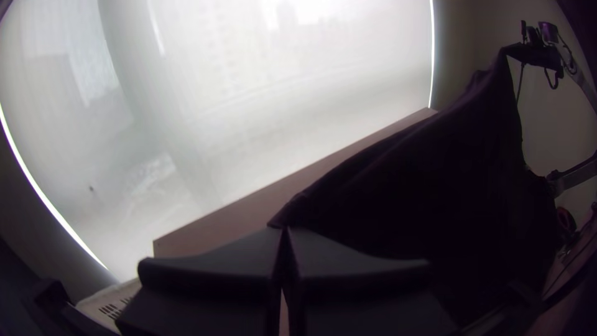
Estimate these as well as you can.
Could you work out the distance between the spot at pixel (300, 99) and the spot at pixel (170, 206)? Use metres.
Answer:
about 0.542 metres
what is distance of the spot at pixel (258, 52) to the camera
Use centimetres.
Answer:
about 51.7 centimetres
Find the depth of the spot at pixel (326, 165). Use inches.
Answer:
about 24.8 inches
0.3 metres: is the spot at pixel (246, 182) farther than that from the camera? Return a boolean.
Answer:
true
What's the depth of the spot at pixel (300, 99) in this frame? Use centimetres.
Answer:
about 64.8 centimetres
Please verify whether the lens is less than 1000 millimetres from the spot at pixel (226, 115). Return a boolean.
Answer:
true
